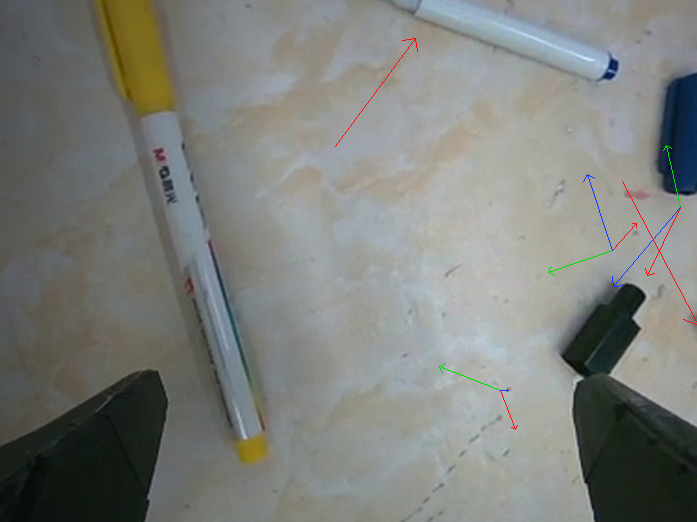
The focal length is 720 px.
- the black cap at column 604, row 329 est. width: 1.6 cm
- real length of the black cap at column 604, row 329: 3.5 cm
